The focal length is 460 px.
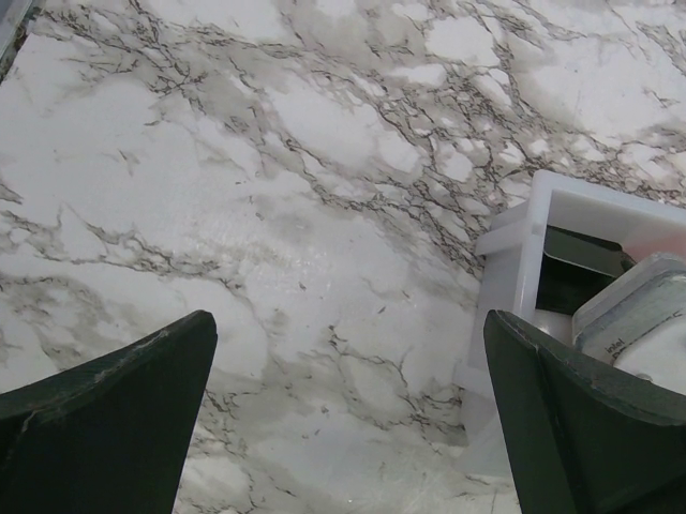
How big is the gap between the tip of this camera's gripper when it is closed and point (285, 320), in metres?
0.162

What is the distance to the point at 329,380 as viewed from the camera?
0.303m

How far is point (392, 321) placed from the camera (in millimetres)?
313

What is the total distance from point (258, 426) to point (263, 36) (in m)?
0.262

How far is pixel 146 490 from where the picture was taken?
104mm

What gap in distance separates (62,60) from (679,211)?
394mm

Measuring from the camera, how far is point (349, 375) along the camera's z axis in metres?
0.305

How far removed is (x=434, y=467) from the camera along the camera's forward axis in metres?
0.304

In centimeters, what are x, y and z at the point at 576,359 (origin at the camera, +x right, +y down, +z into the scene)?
(5.1, 2.2, 9.7)

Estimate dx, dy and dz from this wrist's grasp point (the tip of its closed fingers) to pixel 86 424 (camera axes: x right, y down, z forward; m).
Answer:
(-0.048, 0.009, -0.066)

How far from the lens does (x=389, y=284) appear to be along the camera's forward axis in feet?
1.035

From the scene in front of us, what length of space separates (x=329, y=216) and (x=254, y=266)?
5.9 centimetres

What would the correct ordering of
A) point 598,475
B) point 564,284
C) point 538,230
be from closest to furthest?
point 598,475, point 538,230, point 564,284

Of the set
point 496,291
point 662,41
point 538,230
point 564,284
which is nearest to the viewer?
point 538,230

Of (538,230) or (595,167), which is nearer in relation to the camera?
(538,230)

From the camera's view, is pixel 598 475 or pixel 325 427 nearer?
pixel 598 475

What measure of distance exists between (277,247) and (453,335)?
0.134 m

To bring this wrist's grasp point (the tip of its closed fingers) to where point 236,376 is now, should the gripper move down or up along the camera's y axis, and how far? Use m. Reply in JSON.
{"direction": "down", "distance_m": 0.055}

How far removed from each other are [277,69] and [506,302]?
0.718 feet

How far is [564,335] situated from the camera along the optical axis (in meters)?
0.322

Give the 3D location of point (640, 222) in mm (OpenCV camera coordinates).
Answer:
(182, -21, 271)

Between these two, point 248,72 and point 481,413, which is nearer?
point 481,413

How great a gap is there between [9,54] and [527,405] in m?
0.364

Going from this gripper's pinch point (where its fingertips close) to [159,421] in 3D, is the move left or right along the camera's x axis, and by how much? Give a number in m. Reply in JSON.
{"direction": "left", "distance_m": 0.046}

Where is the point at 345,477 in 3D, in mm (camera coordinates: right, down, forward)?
(2, 142, 297)

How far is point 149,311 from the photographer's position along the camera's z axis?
296 millimetres

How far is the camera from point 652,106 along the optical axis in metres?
0.359
